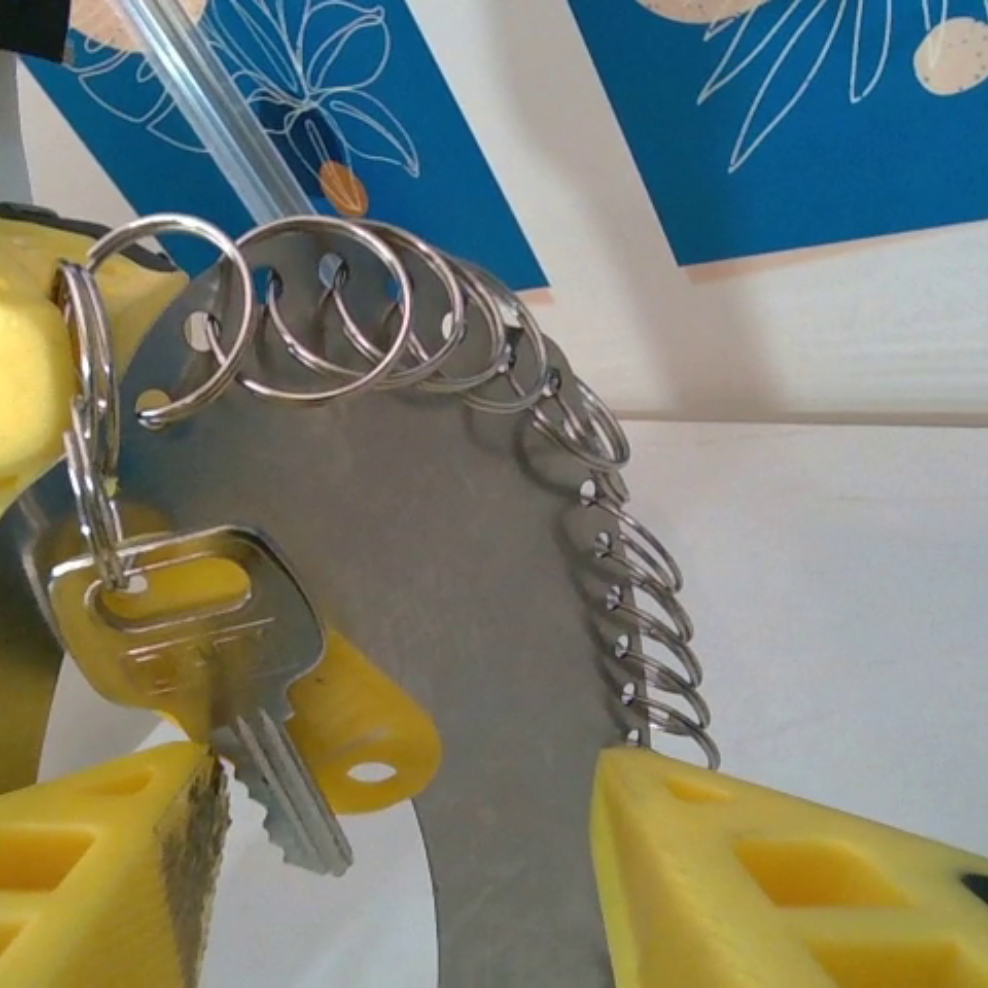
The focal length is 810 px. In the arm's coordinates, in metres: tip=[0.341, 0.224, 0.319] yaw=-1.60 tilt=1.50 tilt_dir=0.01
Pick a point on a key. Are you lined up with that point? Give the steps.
Key: pixel (204, 639)
Going straight down, the gripper lands: below the image
Error right in the image ≈ -0.014 m
Error up in the image ≈ 0.011 m
Image right, in the arm's axes = (cos(yaw), sin(yaw)) = (cos(-1.60), sin(-1.60)) = (-0.029, -1.000)
Image up, in the arm's axes = (-sin(yaw), cos(yaw)) = (1.000, -0.029)
Move = error right × image right + error up × image up = -0.014 × (-0.029, -1.000) + 0.011 × (1.000, -0.029) = (0.011, 0.014) m
New position = tip + move = (0.341, 0.224) + (0.011, 0.014) = (0.352, 0.238) m
Length of the move = √(0.011² + 0.014²) = 0.018 m
Lined up (within 0.02 m)? 0.018 < 0.02, so yes
